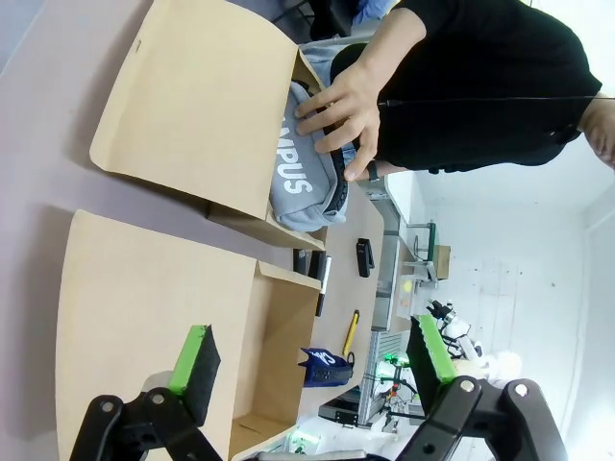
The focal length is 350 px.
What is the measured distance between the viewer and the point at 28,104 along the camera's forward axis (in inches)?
7.90

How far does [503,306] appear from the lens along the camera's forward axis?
3.279m

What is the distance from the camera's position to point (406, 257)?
224.4cm

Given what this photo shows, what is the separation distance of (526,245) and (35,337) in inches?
159.89

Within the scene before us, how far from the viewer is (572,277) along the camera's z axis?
3.031 meters

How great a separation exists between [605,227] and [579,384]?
1680mm

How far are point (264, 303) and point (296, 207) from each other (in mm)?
204

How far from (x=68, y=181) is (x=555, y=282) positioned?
411.4 cm

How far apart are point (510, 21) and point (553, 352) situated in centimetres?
371.5

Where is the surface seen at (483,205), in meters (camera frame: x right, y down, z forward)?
(1.985, -0.345, 3.573)

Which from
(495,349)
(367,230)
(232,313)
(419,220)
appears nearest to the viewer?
(232,313)

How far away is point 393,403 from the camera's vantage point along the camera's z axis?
2.551m

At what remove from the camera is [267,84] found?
37.8 centimetres

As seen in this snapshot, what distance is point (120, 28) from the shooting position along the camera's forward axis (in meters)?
0.268

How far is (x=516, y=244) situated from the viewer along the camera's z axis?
11.015 ft

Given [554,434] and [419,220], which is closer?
[554,434]

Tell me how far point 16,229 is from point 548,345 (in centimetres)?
411.4

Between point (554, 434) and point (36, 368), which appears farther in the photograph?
point (36, 368)

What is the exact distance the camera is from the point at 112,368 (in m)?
0.235

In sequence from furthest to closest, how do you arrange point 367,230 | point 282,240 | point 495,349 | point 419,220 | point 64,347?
point 495,349 > point 419,220 > point 367,230 > point 282,240 > point 64,347

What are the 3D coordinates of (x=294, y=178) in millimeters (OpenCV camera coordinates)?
(-16, -70, 421)

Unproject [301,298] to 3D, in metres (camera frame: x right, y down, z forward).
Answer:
(-0.010, 0.099, 0.547)

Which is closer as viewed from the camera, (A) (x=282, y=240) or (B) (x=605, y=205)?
(A) (x=282, y=240)
